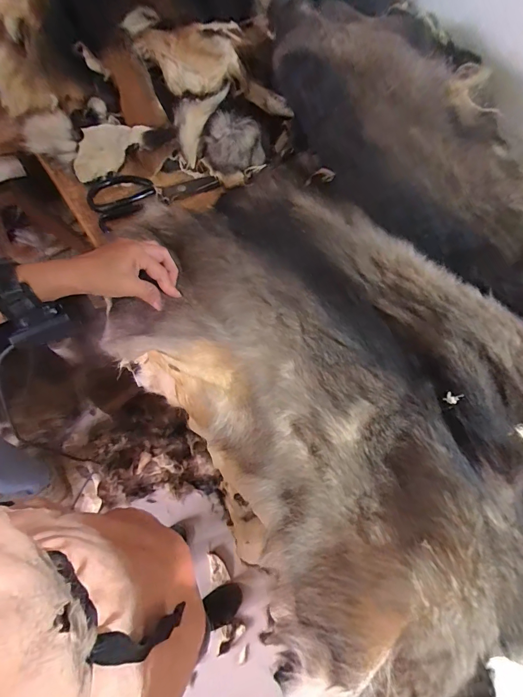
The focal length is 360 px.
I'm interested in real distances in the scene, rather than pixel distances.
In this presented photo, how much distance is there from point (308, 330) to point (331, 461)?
0.472 feet

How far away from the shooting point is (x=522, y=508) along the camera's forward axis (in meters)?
0.34

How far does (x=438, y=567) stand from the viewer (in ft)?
0.93

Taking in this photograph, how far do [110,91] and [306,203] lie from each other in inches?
14.67

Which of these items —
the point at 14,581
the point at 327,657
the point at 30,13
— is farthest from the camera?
the point at 30,13

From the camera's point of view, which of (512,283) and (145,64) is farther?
(145,64)

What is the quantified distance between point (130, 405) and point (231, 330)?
994mm

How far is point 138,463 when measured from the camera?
1.18 m

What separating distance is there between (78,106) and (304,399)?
570mm

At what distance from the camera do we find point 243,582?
1.06 meters

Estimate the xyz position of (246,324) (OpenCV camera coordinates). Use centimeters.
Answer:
(-1.7, -2.7, 40.8)

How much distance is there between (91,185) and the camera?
532 millimetres

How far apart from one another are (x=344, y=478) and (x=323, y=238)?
0.935ft

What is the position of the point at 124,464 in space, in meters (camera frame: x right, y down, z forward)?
(-0.443, 0.376, 1.181)

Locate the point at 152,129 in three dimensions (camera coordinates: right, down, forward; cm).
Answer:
(-16.1, -32.5, 54.1)

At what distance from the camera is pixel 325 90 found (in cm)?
46.4

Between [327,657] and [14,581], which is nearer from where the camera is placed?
[14,581]

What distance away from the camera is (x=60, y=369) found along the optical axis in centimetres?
130.7

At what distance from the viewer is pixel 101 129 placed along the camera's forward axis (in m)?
0.52

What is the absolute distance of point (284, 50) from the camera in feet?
1.63

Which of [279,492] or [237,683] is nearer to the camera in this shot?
[279,492]

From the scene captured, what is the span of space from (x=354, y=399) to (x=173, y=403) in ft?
0.65

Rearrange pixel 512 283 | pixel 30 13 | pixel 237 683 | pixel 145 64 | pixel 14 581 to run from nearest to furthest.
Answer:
pixel 14 581 < pixel 512 283 < pixel 145 64 < pixel 30 13 < pixel 237 683
